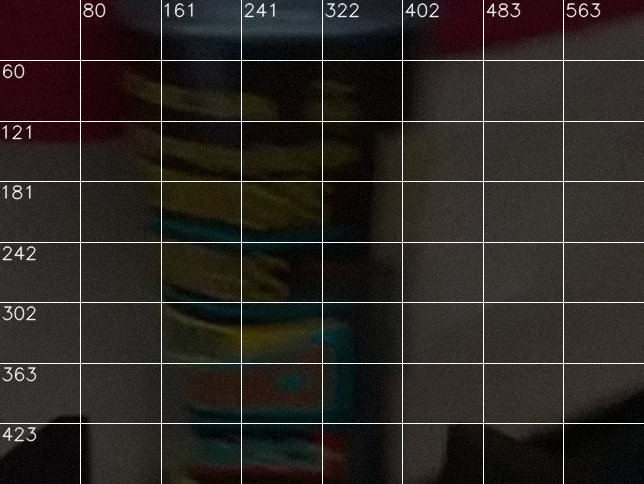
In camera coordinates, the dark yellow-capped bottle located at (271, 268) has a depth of 5.5 inches.
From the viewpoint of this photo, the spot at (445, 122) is 7.7 inches away.
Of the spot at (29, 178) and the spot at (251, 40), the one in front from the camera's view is the spot at (251, 40).
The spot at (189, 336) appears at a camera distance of 5.8 inches.
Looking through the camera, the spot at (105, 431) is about 7.9 inches away.
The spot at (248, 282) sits 5.5 inches from the camera.
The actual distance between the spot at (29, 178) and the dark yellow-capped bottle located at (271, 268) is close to 2.3 inches.
